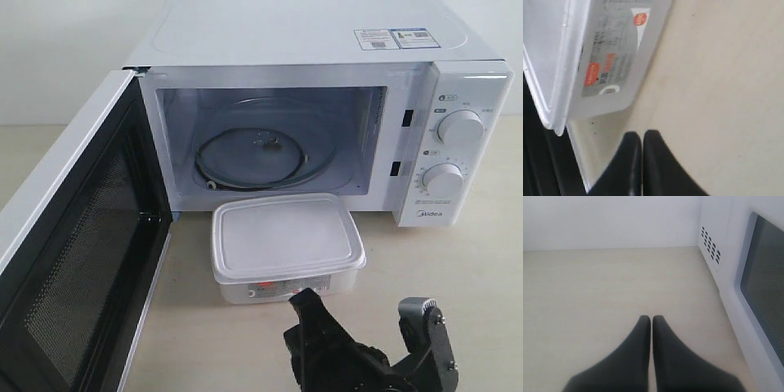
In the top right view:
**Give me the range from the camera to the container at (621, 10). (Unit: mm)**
Approximately 168 millimetres.

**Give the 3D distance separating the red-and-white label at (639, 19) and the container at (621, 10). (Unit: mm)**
My estimate is 15 millimetres.

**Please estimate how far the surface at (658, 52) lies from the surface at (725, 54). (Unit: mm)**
Roughly 58 millimetres.

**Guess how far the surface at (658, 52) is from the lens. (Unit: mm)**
The depth is 204 millimetres.

